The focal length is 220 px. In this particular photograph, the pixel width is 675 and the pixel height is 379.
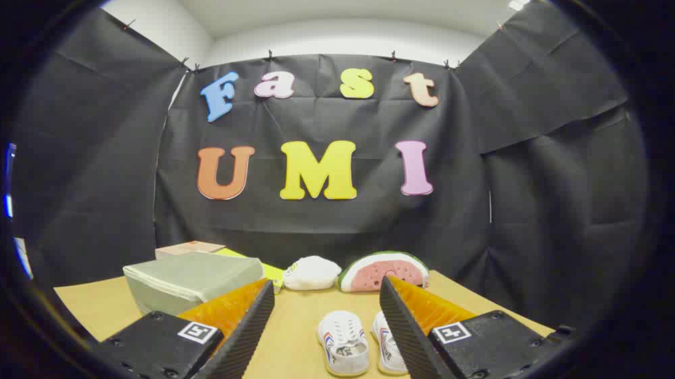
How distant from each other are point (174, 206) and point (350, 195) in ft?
2.856

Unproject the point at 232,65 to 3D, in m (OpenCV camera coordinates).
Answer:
(-0.652, -0.901, 1.016)

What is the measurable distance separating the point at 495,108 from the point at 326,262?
3.881ft

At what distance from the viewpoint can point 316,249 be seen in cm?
89.7

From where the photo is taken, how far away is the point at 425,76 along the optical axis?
1.043 meters

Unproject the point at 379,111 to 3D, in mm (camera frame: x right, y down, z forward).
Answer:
(210, -445, 1002)

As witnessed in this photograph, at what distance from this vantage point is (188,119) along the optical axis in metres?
0.936

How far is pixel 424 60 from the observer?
1100mm

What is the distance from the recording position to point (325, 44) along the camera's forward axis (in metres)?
1.105

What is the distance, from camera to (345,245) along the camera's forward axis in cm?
90.6

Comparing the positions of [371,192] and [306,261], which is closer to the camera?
[306,261]

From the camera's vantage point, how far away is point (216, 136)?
0.945 m

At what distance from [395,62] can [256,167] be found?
1.063m

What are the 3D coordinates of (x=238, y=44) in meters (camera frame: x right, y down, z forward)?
(-0.724, -1.255, 1.122)

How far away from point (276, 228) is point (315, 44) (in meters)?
1.314

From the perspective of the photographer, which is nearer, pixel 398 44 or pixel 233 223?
pixel 233 223

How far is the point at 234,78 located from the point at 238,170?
667 mm

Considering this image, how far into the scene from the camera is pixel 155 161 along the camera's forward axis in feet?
2.830

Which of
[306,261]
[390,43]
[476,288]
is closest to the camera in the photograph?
[306,261]

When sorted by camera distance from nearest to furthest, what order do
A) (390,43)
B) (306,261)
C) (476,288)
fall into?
(306,261)
(476,288)
(390,43)

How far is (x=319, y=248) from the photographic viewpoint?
0.898 meters

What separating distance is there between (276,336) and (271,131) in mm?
934
